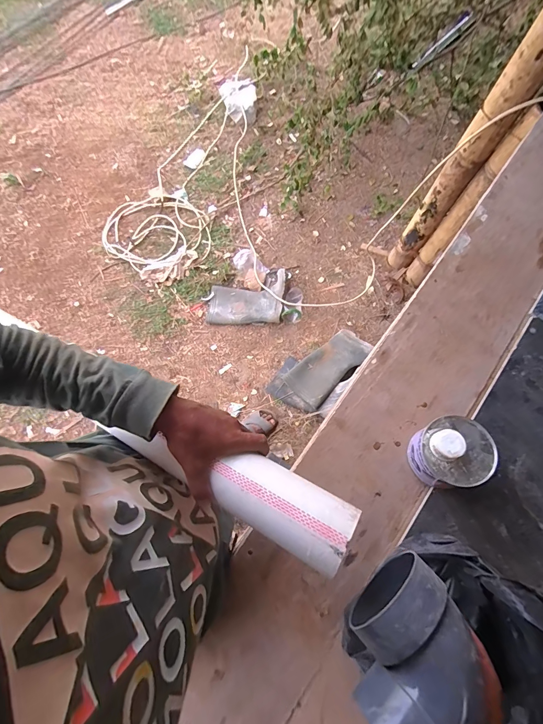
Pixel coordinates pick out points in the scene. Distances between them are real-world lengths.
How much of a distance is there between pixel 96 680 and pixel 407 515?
47.4 centimetres

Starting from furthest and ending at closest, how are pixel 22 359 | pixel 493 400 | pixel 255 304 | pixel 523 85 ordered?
pixel 255 304
pixel 523 85
pixel 493 400
pixel 22 359

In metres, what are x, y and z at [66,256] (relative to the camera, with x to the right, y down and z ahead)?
(-1.021, -0.525, 1.671)

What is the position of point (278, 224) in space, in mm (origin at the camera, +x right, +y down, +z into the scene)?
(37, -719, 1749)

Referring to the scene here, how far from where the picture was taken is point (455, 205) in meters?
1.151

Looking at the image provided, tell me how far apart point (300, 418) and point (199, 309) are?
720 mm

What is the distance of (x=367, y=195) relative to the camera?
1.726 metres

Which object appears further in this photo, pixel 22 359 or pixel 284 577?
pixel 284 577

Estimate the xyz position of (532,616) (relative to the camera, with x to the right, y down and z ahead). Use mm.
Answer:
(280, 273, 359)

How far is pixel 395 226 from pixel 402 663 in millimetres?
1689

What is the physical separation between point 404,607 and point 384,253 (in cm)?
161.3

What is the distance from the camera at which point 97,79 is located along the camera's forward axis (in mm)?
2039

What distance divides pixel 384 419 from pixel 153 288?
139.3 cm

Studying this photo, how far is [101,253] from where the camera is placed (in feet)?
5.517

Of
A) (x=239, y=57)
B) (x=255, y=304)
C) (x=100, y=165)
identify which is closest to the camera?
(x=255, y=304)

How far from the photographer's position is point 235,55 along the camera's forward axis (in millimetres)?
2092

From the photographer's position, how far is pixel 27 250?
1.693 m

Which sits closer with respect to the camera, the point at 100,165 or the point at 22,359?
the point at 22,359

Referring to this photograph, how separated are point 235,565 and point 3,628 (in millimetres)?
412

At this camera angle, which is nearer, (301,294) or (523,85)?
(523,85)

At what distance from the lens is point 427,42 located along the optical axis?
168.5cm

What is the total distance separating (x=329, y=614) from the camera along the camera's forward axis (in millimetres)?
514

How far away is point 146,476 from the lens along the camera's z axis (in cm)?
40.3
